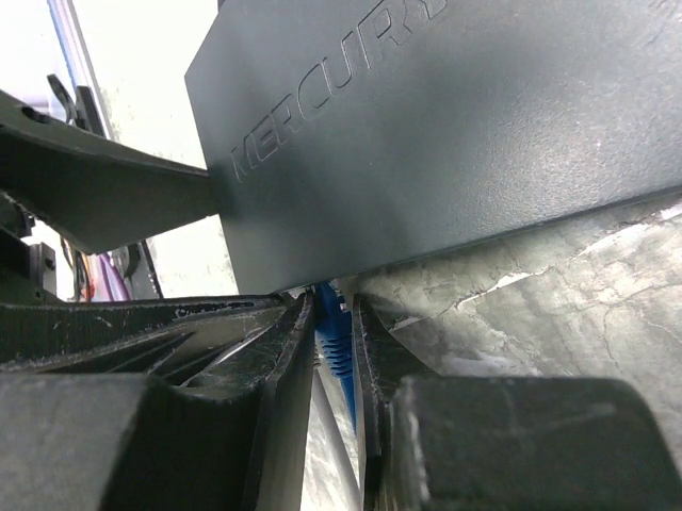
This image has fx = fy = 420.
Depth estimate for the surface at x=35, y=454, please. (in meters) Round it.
0.03 meters
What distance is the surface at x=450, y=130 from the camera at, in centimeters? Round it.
8 centimeters
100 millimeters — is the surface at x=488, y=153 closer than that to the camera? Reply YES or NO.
YES
